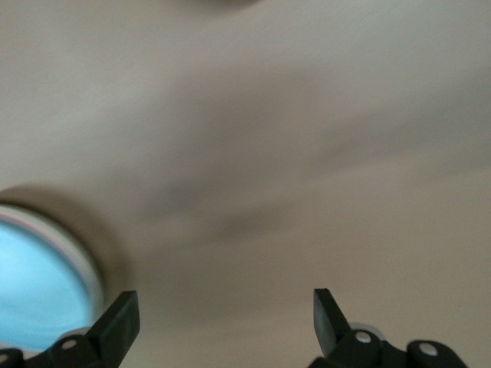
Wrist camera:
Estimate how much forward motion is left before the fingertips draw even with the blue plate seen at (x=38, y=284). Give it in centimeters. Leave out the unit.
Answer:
15.9
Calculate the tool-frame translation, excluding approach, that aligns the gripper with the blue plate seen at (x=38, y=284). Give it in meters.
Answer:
0.220 left and 0.069 down
